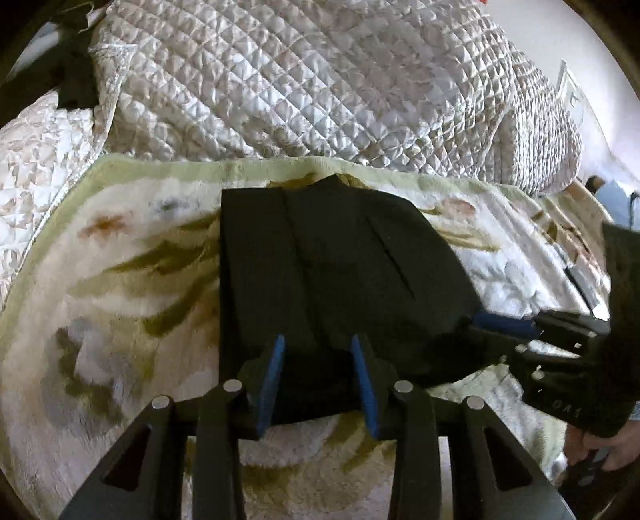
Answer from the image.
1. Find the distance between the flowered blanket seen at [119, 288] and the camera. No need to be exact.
148 mm
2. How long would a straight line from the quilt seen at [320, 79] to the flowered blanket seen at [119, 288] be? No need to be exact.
404 mm
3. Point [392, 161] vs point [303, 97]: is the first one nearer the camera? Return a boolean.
false
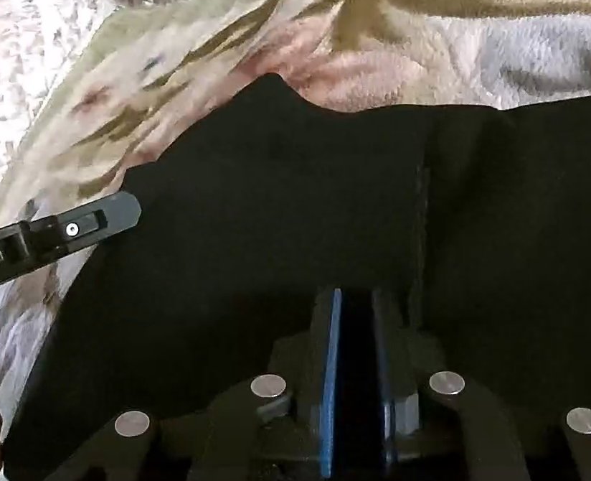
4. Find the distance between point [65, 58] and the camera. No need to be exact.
485 mm
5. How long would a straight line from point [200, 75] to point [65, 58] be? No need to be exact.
301 mm
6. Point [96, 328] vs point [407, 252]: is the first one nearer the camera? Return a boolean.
false
